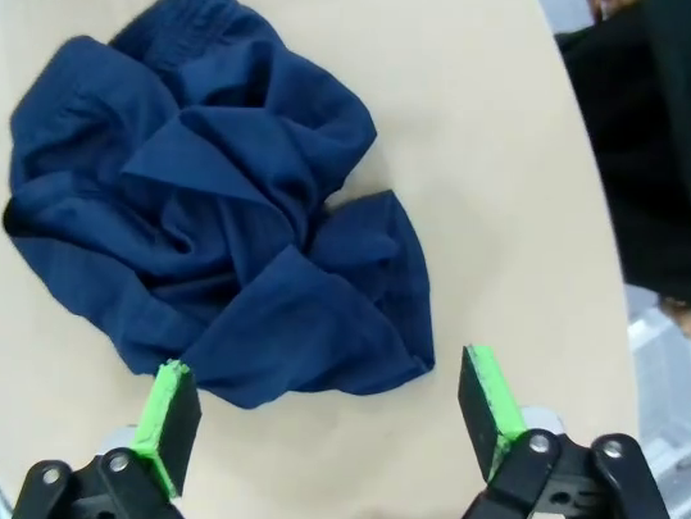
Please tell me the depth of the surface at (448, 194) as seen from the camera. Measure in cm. 31
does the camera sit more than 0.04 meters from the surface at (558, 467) yep
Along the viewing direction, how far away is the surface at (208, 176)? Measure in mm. 213
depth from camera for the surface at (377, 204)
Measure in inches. 11
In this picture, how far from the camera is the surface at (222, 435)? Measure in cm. 32
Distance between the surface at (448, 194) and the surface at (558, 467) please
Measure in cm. 24
